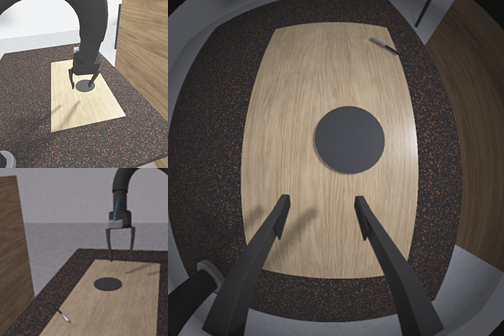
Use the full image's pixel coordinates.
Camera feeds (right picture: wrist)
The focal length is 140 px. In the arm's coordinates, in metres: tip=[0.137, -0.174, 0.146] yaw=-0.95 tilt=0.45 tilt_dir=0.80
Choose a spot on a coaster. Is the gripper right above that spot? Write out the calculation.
Coaster: at (349, 140)
Spot straight below the gripper: (325, 193)
Gap right in the image ≈ 0.030 m
Gap up in the image ≈ 0.071 m
Image right, in the arm's axes = (cos(yaw), sin(yaw)) = (cos(-0.95), sin(-0.95)) = (0.582, -0.813)
Image up, in the arm's axes = (-sin(yaw), cos(yaw)) = (0.813, 0.582)
Move = gap right × image right + gap up × image up = 0.030 × (0.582, -0.813) + 0.071 × (0.813, 0.582) = (0.075, 0.017) m
Goal = tip + move = (0.137, -0.174) + (0.075, 0.017) = (0.212, -0.157) m
Length of the move = √(0.075² + 0.017²) = 0.077 m
Lined up (within 0.02 m)? 0.077 ≥ 0.02, so no
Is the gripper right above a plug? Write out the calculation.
Plug: at (383, 44)
Spot straight below the gripper: (325, 193)
Gap right in the image ≈ 0.105 m
Gap up in the image ≈ 0.280 m
Image right, in the arm's axes = (cos(yaw), sin(yaw)) = (cos(-0.95), sin(-0.95)) = (0.582, -0.813)
Image up, in the arm's axes = (-sin(yaw), cos(yaw)) = (0.813, 0.582)
Move = gap right × image right + gap up × image up = 0.105 × (0.582, -0.813) + 0.280 × (0.813, 0.582) = (0.289, 0.078) m
Goal = tip + move = (0.137, -0.174) + (0.289, 0.078) = (0.426, -0.096) m
Length of the move = √(0.289² + 0.078²) = 0.299 m
Lined up (within 0.02 m)? 0.299 ≥ 0.02, so no
